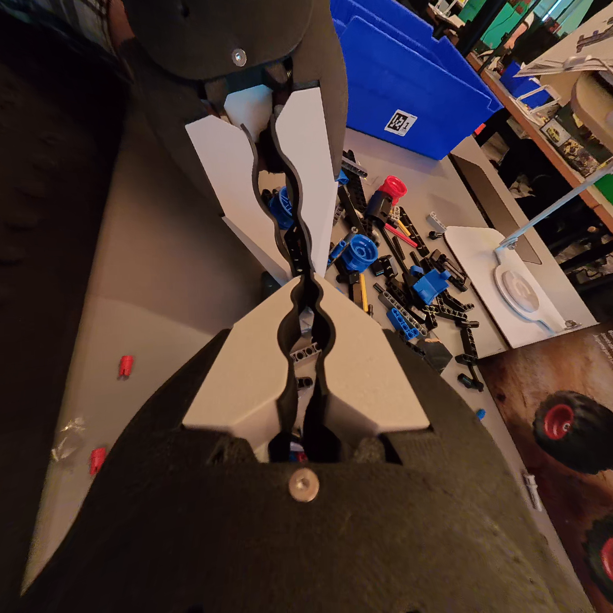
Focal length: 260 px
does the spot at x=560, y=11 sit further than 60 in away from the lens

Yes.

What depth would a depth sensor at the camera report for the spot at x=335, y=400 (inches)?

Approx. 2.8 in.

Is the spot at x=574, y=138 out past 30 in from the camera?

Yes.

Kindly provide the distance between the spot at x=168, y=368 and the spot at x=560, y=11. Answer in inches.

Approx. 290.8 in.

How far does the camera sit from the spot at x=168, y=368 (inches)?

Approx. 5.7 in.

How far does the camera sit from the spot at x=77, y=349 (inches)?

Approx. 5.2 in.

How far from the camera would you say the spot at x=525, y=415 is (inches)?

Approx. 8.6 in.

